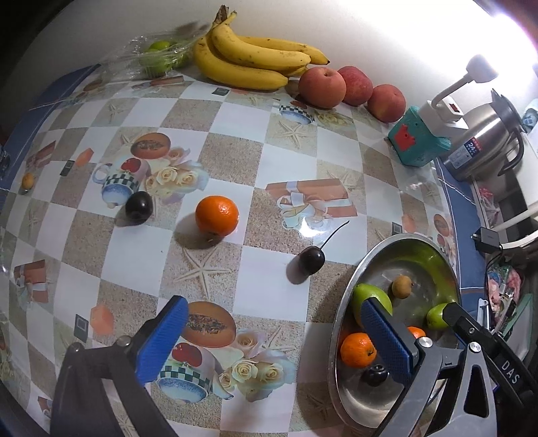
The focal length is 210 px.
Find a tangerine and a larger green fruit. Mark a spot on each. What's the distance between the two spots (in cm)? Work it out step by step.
Tangerine: at (217, 214), depth ≈ 15.5 cm
Larger green fruit: at (363, 291), depth ≈ 16.9 cm
Gap across the image ≈ 14.1 cm
Depth gap = 16.9 - 15.5 = 1.4 cm
Straight-line distance = √(gap across the image² + depth gap²) = √(14.1² + 1.4²) = 14.2 cm
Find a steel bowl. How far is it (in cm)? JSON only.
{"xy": [412, 255], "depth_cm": 21.3}
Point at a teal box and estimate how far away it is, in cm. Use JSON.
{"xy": [417, 146], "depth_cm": 24.3}
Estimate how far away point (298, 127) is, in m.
0.246
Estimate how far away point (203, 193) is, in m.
0.192
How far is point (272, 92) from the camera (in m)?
0.263
